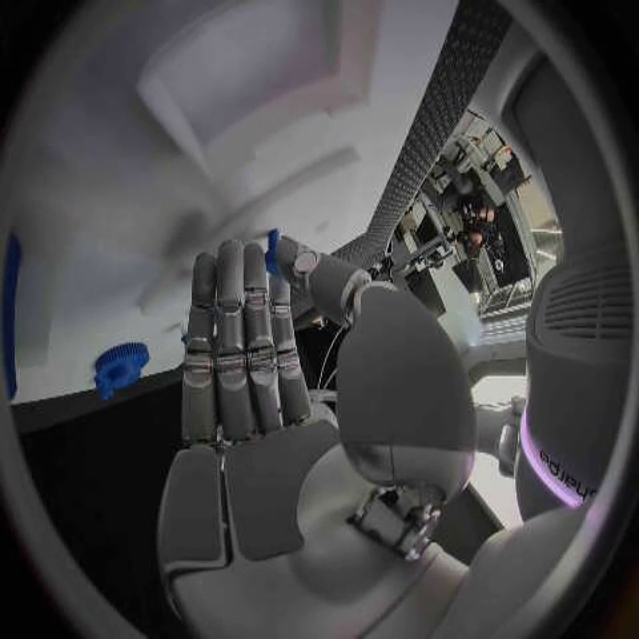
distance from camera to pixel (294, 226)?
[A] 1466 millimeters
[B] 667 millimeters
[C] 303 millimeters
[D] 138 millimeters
D
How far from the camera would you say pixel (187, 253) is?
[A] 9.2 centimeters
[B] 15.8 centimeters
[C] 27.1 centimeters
A
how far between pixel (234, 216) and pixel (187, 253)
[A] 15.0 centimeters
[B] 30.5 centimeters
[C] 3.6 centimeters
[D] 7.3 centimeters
C
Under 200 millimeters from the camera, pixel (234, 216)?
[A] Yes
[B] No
A
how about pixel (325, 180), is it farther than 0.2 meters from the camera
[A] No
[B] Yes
A
